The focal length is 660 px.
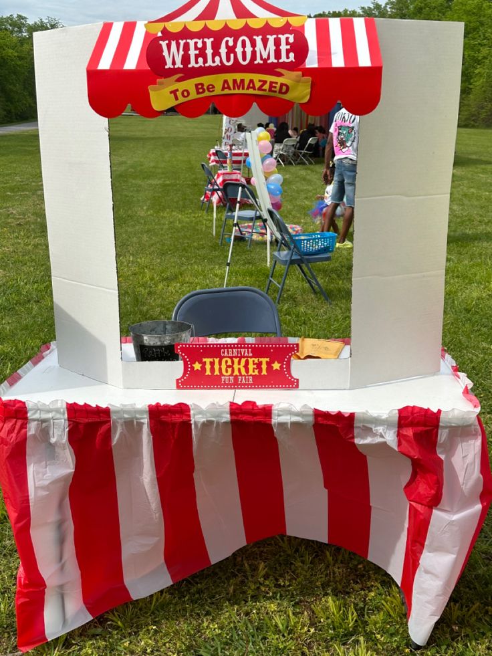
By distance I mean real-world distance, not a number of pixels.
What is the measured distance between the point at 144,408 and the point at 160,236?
4.53 m

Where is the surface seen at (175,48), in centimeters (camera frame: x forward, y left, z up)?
(170, 18, 72)

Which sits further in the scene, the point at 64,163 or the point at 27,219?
the point at 27,219

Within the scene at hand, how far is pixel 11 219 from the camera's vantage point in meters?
8.78

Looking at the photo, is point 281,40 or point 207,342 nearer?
point 281,40

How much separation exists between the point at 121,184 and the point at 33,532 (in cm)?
120

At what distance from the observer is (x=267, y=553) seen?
2480mm

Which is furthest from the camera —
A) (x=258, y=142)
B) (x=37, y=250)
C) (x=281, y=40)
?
(x=37, y=250)

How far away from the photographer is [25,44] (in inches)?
1556

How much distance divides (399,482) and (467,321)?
2.96 meters

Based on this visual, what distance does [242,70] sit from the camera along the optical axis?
1705 mm

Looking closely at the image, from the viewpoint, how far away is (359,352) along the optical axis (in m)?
2.00

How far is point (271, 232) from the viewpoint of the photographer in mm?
5020

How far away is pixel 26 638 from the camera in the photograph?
6.70 feet

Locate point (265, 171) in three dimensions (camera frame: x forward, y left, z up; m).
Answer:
(5.79, -0.17, 1.38)

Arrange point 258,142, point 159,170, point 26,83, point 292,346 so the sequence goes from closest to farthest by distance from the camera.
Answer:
point 292,346 < point 258,142 < point 159,170 < point 26,83

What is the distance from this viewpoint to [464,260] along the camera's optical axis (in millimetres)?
6555

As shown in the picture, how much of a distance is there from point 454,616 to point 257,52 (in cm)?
182

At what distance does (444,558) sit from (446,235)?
0.94 meters

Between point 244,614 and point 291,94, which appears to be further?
point 244,614

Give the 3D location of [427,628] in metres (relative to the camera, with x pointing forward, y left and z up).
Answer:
(1.95, -0.54, -0.89)

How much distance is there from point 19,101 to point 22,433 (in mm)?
30873

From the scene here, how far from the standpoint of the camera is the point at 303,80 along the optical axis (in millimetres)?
1696
